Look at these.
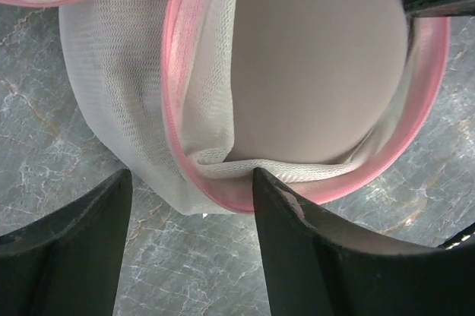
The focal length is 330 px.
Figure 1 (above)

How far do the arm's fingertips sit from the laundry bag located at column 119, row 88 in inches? approximately 2.0 in
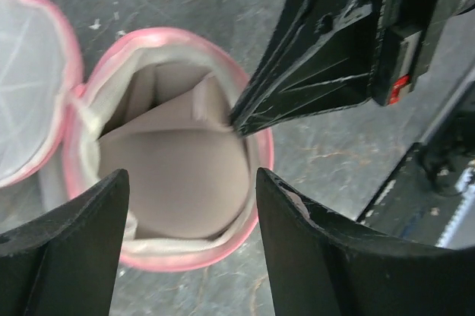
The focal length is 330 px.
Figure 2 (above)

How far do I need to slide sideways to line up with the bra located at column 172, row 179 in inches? left: 0.5 in
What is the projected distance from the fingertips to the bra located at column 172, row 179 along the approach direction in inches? approximately 1.6 in
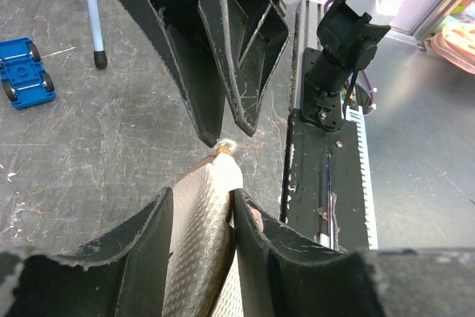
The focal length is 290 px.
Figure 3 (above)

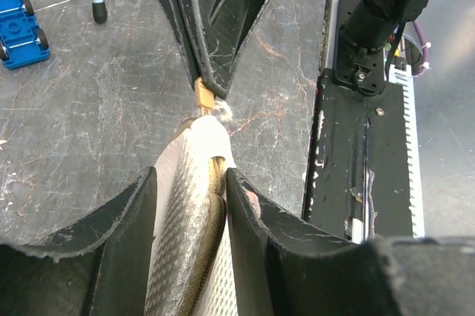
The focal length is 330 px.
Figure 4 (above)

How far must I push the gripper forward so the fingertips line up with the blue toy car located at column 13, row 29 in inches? approximately 10.8 in
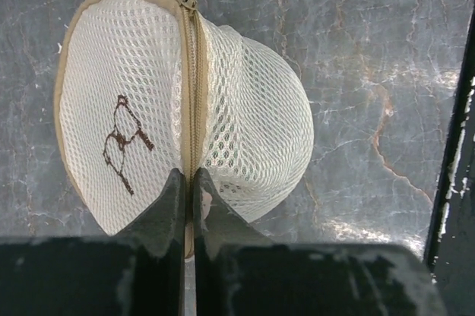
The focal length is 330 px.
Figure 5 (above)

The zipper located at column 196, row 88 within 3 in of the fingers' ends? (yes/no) yes
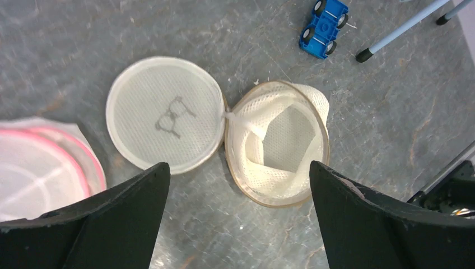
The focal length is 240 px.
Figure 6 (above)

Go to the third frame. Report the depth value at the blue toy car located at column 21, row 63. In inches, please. approximately 15.3 in
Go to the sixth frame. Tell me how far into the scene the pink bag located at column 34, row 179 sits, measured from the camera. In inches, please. approximately 9.8 in
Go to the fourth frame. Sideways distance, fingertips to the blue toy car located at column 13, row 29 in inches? left: 8.6 in
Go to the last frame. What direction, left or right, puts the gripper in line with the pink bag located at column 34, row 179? left
